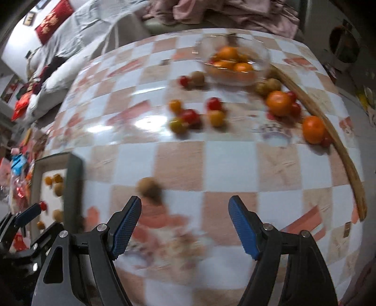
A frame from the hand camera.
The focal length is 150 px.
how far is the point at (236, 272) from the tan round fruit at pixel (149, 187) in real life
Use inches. 5.9
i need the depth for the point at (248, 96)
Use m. 0.191
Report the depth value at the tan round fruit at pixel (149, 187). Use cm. 15.9
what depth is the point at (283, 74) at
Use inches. 7.1
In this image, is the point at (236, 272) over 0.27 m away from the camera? no
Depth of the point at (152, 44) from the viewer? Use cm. 29.2
